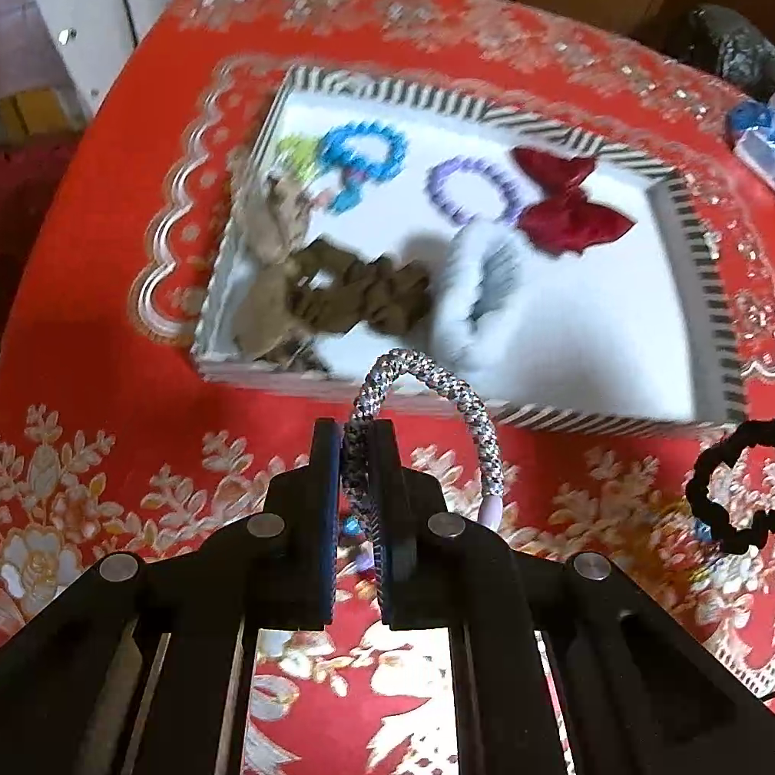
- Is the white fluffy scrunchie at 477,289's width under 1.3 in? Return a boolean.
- false
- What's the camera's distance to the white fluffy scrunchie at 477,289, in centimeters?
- around 22.7 cm
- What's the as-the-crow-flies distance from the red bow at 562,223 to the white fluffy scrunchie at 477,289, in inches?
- around 4.4 in
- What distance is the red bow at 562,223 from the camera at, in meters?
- around 0.288 m
